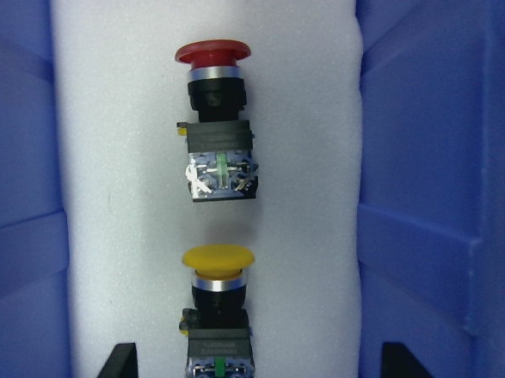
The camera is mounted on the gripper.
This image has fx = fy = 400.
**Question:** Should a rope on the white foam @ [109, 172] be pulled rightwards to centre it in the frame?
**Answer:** Yes

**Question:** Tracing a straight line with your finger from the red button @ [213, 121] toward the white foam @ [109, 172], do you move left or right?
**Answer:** Left

